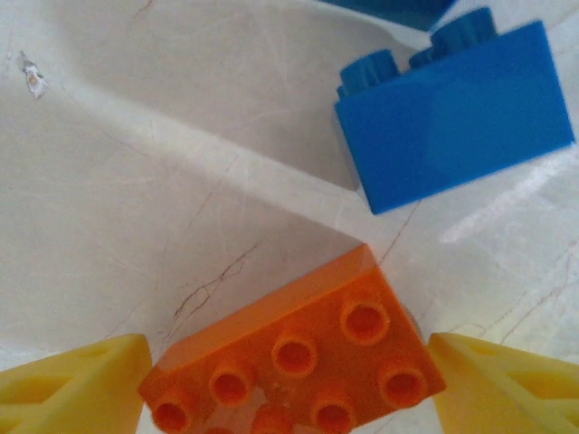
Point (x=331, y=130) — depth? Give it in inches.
About 3.4 inches.
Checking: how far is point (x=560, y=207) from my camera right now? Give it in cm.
8.2 centimetres or so.
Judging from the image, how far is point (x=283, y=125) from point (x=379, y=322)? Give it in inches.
About 2.0 inches apart.
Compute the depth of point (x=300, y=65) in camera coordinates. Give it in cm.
Maybe 8.3 centimetres.
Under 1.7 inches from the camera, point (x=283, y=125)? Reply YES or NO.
NO
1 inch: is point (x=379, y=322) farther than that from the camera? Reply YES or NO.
YES
